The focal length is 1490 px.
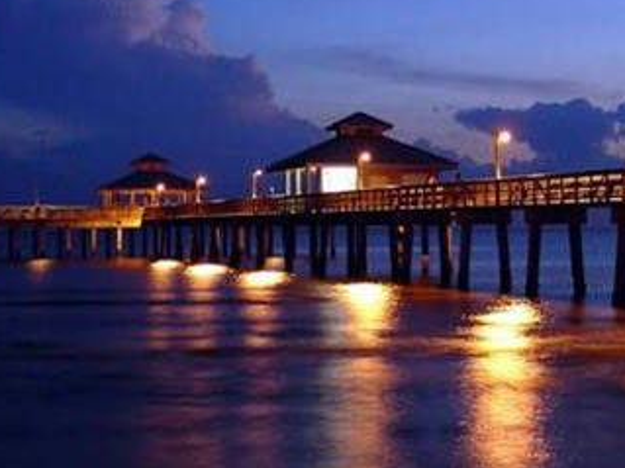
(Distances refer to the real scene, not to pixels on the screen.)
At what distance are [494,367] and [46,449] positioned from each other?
31.4 ft

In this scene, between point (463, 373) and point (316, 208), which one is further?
point (316, 208)

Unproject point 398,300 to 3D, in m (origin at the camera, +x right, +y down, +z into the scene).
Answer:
(2.53, 1.96, 43.63)

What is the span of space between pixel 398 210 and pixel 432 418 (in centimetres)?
3475

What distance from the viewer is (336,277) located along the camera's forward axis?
6506 cm

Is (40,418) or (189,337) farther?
(189,337)

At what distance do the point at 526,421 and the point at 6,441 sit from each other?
19.6ft

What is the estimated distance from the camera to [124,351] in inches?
1114

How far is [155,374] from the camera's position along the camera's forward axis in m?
23.8

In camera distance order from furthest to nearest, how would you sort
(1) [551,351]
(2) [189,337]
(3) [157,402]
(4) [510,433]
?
1. (2) [189,337]
2. (1) [551,351]
3. (3) [157,402]
4. (4) [510,433]

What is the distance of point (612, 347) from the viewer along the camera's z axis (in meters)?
27.2

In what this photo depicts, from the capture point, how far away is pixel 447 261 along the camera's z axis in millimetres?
54684

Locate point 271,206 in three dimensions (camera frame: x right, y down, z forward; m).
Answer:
(-1.91, -1.28, 69.74)

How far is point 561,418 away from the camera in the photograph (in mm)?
17897

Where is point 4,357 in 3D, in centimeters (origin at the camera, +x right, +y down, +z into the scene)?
(-554, 223, 2740)

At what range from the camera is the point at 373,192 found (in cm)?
5546

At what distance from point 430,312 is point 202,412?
1939 centimetres

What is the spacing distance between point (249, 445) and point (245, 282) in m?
41.4

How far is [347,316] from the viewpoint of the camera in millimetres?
37267

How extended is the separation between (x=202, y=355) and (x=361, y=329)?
595 cm

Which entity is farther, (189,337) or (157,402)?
(189,337)

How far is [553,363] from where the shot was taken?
24341 millimetres

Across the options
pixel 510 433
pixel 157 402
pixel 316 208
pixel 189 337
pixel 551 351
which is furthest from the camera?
pixel 316 208
